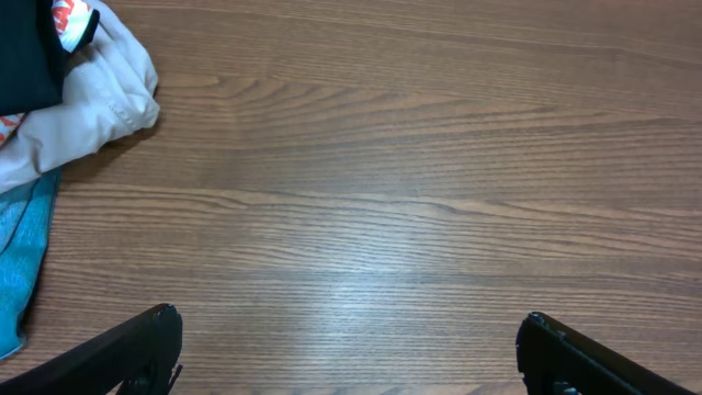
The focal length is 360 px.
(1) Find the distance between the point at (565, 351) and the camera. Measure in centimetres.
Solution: Roughly 7.5 centimetres from the viewpoint.
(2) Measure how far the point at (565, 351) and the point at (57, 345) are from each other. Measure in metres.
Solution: I'd say 0.328 metres.
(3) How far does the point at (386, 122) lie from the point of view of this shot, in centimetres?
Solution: 36.8 centimetres or so.
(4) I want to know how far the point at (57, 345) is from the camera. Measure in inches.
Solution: I'd say 10.2 inches.
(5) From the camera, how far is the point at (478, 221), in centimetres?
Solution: Maybe 34.4 centimetres.
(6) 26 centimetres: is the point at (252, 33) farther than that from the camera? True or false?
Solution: True.
